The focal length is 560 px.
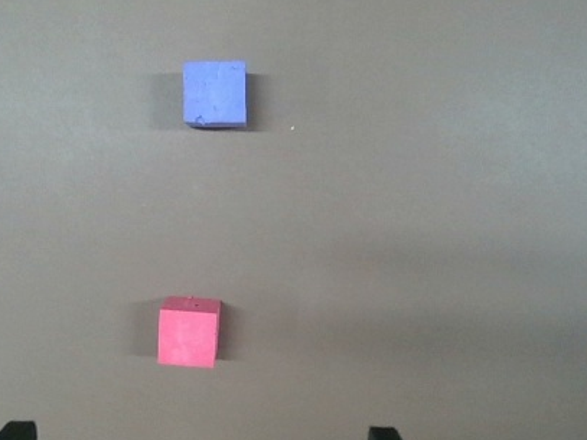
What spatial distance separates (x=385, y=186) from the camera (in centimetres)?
63.0

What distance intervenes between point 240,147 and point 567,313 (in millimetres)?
415

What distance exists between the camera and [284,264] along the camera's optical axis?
62.8 centimetres

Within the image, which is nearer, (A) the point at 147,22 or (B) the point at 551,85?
(A) the point at 147,22

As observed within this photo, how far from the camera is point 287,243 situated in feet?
2.055

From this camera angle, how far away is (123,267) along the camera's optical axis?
614 mm

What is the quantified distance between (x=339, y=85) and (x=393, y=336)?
28.6cm

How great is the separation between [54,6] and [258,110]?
245 mm

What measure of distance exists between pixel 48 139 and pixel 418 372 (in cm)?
49.4

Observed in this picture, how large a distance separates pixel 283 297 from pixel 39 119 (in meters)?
0.334

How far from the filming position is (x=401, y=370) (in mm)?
650

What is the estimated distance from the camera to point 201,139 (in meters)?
0.609

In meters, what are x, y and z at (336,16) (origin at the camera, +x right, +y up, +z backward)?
(0.044, 0.215, -0.609)

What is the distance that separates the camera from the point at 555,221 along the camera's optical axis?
648 millimetres

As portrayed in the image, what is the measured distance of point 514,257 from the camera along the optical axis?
649mm

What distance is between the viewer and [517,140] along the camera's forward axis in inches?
25.08

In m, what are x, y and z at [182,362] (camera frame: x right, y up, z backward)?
(-0.116, -0.149, -0.570)

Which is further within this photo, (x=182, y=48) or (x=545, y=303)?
(x=545, y=303)

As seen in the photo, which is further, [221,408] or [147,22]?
[221,408]

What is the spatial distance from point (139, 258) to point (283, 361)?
0.663 feet

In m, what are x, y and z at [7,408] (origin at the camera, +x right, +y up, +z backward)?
(-0.336, -0.223, -0.617)
